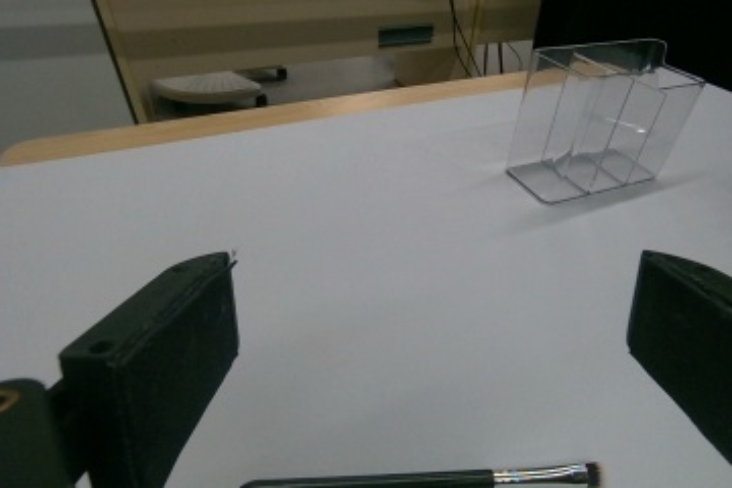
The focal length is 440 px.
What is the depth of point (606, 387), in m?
0.22
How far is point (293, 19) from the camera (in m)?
1.33
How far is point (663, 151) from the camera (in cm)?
35.8
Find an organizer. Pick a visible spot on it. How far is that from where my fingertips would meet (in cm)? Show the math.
Where the fingertips would meet: at (427, 269), depth ≈ 11.2 cm
Organizer: at (600, 123), depth ≈ 30.4 cm
Forward = object depth - fingertip depth = 30.4 - 11.2 = 19.2 cm
Right of the fingertips ≈ 13.9 cm
Down from the fingertips ≈ -9.0 cm
Straight-line distance = √(forward² + right² + down²) = √(19.2² + 13.9² + (-9.0)²) = 25.4 cm
